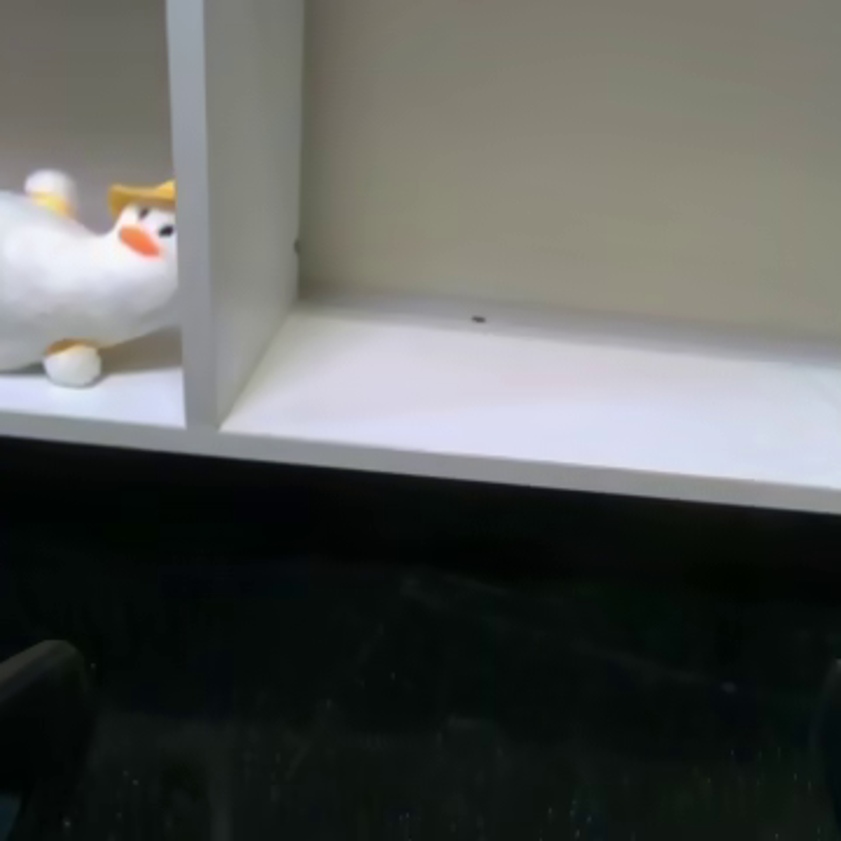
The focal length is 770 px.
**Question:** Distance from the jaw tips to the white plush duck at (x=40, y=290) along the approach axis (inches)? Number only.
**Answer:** 8.5

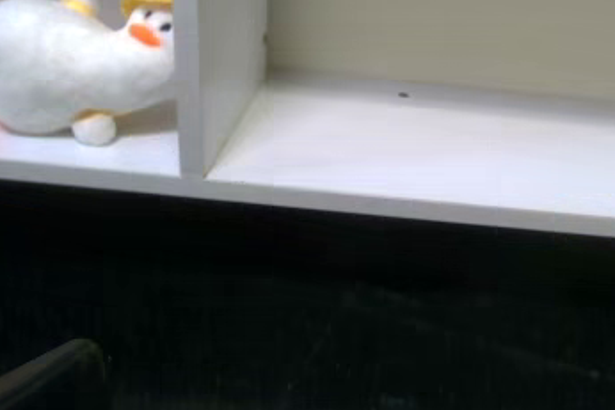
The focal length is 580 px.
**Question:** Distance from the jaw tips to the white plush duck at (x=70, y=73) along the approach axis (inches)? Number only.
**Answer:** 8.4

